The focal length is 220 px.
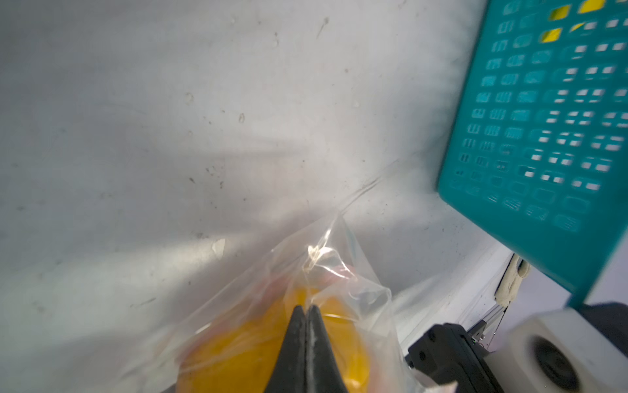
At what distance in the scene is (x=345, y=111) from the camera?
0.399ft

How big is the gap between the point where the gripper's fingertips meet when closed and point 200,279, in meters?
0.06

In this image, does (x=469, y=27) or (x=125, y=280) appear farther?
(x=469, y=27)

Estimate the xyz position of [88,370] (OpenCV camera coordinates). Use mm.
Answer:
(-96, 72, 95)

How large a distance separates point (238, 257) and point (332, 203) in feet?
0.20

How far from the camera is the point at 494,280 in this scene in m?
0.46

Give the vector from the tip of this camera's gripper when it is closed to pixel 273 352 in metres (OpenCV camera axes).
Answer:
(-0.017, 0.017, 0.004)

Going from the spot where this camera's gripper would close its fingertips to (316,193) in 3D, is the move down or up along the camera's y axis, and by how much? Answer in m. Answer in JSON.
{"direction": "up", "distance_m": 0.051}

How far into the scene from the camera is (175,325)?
0.364 feet

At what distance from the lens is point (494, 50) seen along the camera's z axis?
0.517 ft

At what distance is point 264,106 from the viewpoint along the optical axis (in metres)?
0.10

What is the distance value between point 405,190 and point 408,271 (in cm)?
9.3

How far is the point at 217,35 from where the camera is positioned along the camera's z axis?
81mm

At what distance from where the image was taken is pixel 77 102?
0.07 m

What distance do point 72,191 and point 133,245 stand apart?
26 mm

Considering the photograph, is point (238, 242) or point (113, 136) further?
point (238, 242)

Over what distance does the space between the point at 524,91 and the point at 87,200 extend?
0.778 ft

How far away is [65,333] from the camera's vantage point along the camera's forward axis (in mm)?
86

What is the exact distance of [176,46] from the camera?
7.6 cm

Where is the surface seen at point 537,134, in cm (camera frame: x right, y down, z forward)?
(14.4, -3.6, 13.9)

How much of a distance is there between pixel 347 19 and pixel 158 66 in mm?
85

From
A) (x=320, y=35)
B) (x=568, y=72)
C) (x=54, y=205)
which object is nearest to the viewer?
(x=54, y=205)

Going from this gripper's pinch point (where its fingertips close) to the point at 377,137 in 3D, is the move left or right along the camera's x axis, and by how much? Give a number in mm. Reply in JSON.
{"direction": "right", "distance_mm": 43}

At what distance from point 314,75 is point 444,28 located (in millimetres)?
107

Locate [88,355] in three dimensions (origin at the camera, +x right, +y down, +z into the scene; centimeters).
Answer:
(-9.4, 6.4, 9.3)

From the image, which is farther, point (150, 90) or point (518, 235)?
point (518, 235)

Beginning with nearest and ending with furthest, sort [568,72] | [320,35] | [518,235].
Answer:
1. [320,35]
2. [568,72]
3. [518,235]
